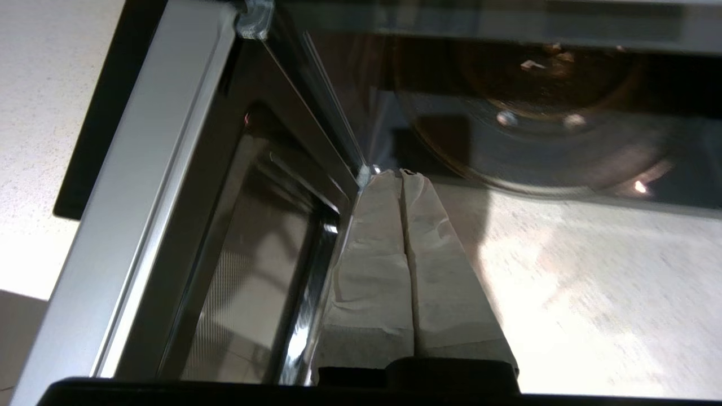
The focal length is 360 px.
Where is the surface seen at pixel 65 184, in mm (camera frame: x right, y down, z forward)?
(-374, -24, 453)

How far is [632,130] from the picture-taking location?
32.1 cm

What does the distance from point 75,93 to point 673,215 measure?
0.719m

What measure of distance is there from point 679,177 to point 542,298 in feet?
0.511

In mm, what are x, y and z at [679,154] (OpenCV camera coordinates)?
(274, -43, 311)

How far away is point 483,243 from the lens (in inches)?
14.56

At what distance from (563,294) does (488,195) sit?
0.391 ft

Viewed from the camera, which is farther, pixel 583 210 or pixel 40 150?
pixel 40 150

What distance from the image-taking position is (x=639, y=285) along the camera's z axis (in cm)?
34.3

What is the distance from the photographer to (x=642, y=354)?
331 millimetres

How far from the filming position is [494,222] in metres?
0.372

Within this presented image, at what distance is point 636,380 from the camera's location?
1.076 feet

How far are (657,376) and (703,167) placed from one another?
0.191m

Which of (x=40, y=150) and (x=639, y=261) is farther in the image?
(x=40, y=150)

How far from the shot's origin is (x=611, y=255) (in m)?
0.351

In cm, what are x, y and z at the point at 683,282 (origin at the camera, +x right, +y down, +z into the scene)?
(30.2, 7.4, 33.8)

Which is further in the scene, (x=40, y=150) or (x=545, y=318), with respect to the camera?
(x=40, y=150)

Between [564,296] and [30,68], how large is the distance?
73.3 centimetres

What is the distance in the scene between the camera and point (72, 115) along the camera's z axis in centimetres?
47.7

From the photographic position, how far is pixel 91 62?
0.490 m

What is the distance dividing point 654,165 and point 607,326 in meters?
0.153
